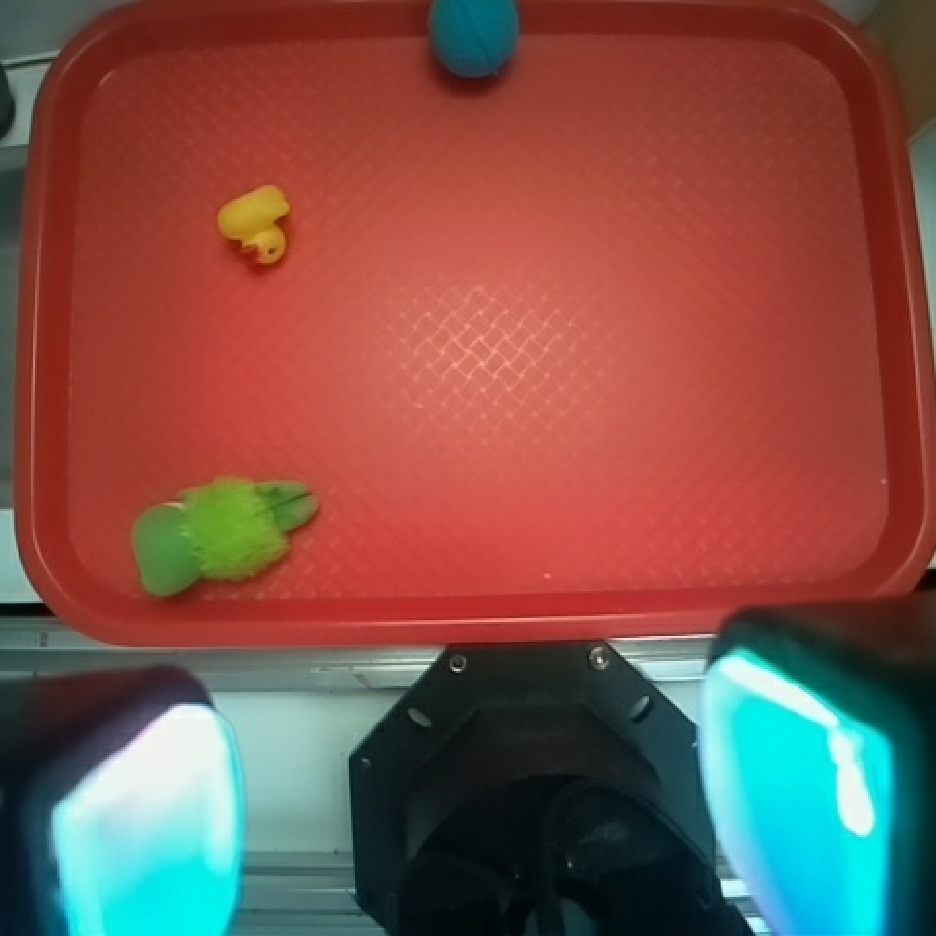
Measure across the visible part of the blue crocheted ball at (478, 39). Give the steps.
Physical size ≈ 4.1 cm
Edges: (429, 39), (517, 39)
Size in pixels = 517 - 429 = 88 px
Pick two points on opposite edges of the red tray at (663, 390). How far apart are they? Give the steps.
Physical size ≈ 40.9 cm
Edges: (20, 323), (927, 323)
Size in pixels = 927 - 20 = 907 px
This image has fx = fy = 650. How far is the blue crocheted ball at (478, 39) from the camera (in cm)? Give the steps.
Depth = focal length · physical size / size in pixels = 650 · 4.1 / 88 = 30.3 cm
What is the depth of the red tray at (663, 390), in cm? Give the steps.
Depth = focal length · physical size / size in pixels = 650 · 40.9 / 907 = 29.3 cm
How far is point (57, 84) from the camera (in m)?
0.28
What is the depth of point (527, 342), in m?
0.29
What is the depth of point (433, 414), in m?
0.29
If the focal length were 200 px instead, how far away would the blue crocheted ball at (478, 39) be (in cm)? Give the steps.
Depth = focal length · physical size / size in pixels = 200 · 4.1 / 88 = 9.3 cm
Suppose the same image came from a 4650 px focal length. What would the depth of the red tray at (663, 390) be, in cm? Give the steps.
Depth = focal length · physical size / size in pixels = 4650 · 40.9 / 907 = 209.7 cm
